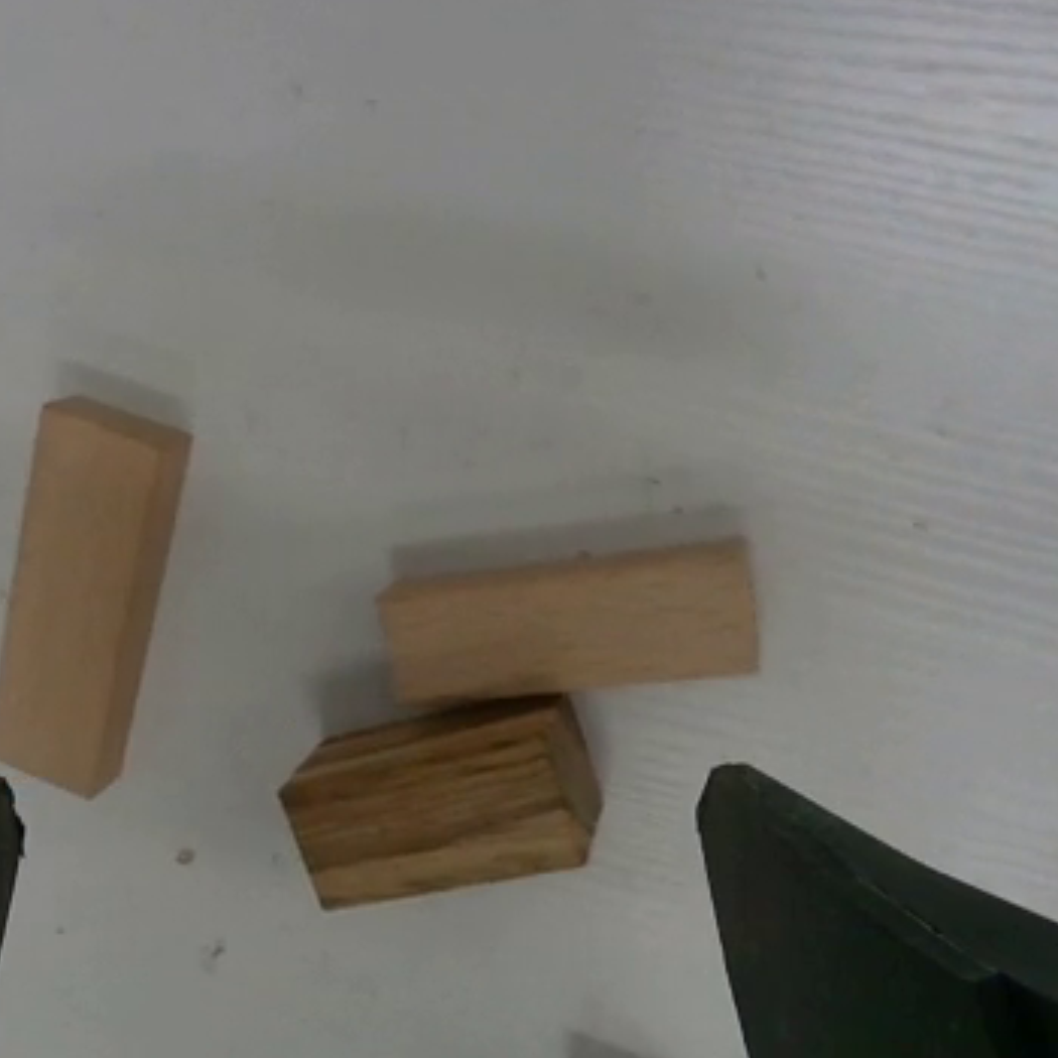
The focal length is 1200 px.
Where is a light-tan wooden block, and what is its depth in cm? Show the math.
Position in the image: (584, 624)
Edges: (390, 649), (753, 605)
Apparent size = sqrt((753 - 390)^2 + (649 - 605)^2) = 366 px
Real size ≈ 7.3 cm
Distance from the camera = focal length * real size / apparent size = 1200 * 7.3 / 366 = 23.9 cm
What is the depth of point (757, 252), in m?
0.218
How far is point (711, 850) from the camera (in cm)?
14.4
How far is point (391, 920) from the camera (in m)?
0.286
